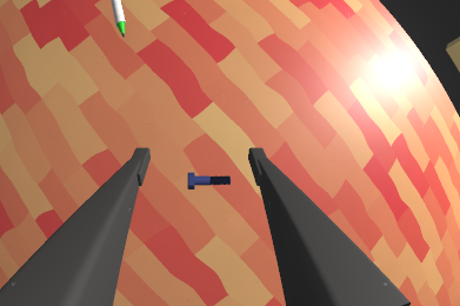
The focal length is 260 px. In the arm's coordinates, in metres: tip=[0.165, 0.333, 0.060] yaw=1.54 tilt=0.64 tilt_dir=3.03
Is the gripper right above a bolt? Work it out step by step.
Bolt: at (206, 180)
Where the gripper would land if lowered vertically: (193, 163)
Gap right in the image ≈ 0.009 m
Gap up in the image ≈ -0.014 m
Image right, in the arm's axes = (cos(yaw), sin(yaw)) = (cos(1.54), sin(1.54)) = (0.031, 1.000)
Image up, in the arm's axes = (-sin(yaw), cos(yaw)) = (-1.000, 0.031)
Move = gap right × image right + gap up × image up = 0.009 × (0.031, 1.000) + (-0.014) × (-1.000, 0.031) = (0.014, 0.009) m
Target = tip + move = (0.165, 0.333) + (0.014, 0.009) = (0.179, 0.342) m
Distance to move = √(0.014² + 0.009²) = 0.017 m
Lined up (within 0.02 m)? 0.017 < 0.02, so yes
